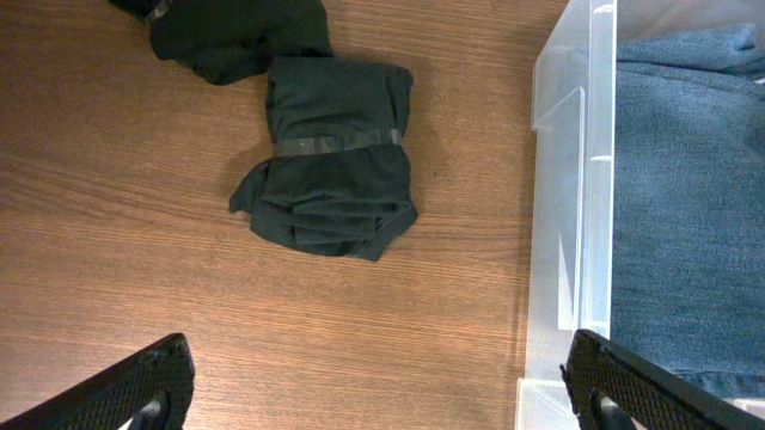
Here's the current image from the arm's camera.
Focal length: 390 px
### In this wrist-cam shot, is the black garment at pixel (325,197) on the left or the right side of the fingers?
left

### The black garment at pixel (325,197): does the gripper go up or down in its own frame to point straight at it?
down

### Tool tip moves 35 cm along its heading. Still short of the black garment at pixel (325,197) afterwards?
no

